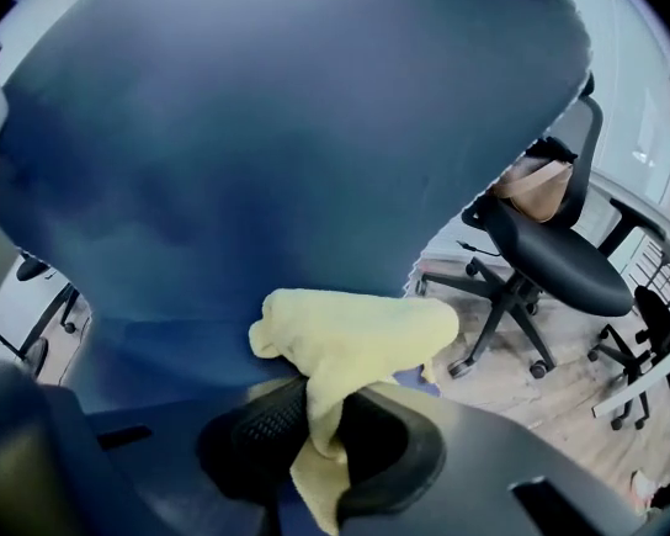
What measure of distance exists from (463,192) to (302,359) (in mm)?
137

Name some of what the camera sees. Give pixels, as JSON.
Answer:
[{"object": "cloth", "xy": [355, 330]}]

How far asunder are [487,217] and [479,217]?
55 mm

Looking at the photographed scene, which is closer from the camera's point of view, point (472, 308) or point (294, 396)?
point (294, 396)

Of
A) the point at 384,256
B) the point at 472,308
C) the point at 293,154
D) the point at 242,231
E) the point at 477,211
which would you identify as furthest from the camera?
the point at 472,308

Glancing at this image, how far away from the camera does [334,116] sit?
0.069 meters

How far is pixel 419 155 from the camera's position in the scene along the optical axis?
0.083 m

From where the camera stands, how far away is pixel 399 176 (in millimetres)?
90

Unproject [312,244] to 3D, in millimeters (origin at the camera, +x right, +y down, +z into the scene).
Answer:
(-13, -14, 109)

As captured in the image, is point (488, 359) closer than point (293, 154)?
No

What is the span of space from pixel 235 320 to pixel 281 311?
0.059 metres

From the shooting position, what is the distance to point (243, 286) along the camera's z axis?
12.1cm

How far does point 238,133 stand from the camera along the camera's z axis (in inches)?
2.70

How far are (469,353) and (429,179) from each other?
712mm

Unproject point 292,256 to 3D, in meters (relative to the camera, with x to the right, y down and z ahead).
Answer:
(-0.026, -0.007, 0.113)

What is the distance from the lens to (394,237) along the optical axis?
0.113 meters

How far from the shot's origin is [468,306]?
71.2 cm

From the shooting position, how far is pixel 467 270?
2.905ft
